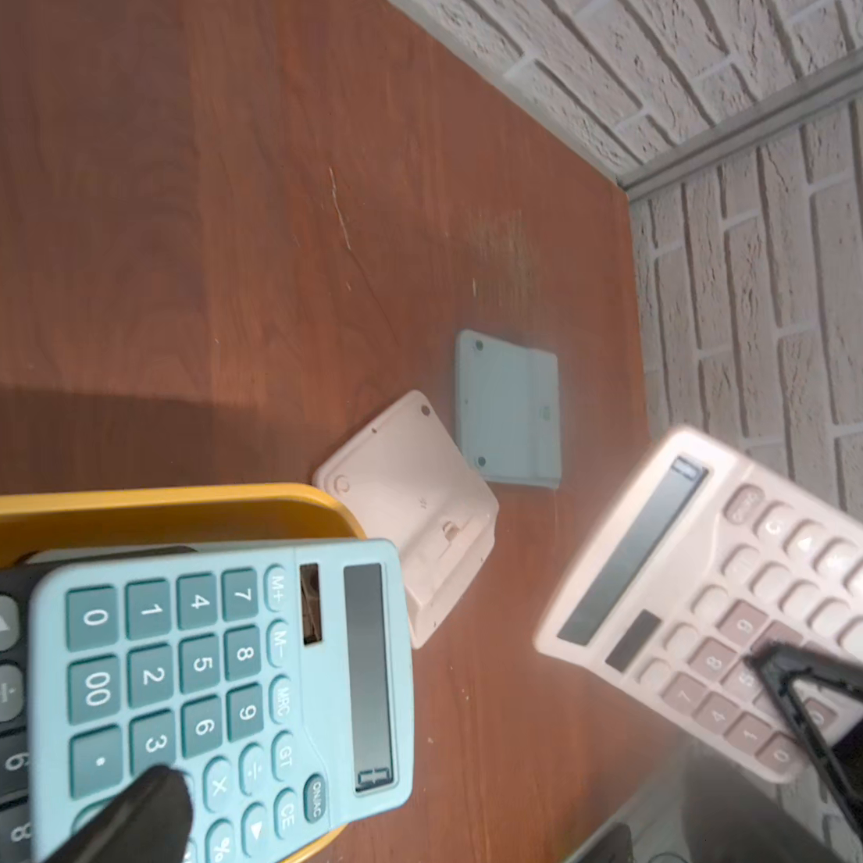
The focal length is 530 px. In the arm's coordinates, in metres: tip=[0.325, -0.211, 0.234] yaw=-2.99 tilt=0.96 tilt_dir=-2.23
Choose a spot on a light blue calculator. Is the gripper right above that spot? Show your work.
Light blue calculator: pixel (226, 665)
Going straight down, the gripper lands at: (172, 667)
Offset right in the picture ~ 0.019 m
Offset up in the picture ~ -0.002 m
Picture right, in the arm's axes = (cos(yaw), sin(yaw)) = (cos(-2.99), sin(-2.99)) = (-0.989, -0.151)
Picture up, in the arm's axes = (-sin(yaw), cos(yaw)) = (0.151, -0.989)
Move = offset right * picture right + offset up * picture up = 0.019 * (-0.989, -0.151) + (-0.002) * (0.151, -0.989) = (-0.019, -0.001) m
Goal = tip + move = (0.325, -0.211) + (-0.019, -0.001) = (0.306, -0.212) m
Length of the move = sqrt((-0.019)**2 + (-0.001)**2) = 0.019 m
Lined up (within 0.02 m)? 0.019 < 0.02, so yes
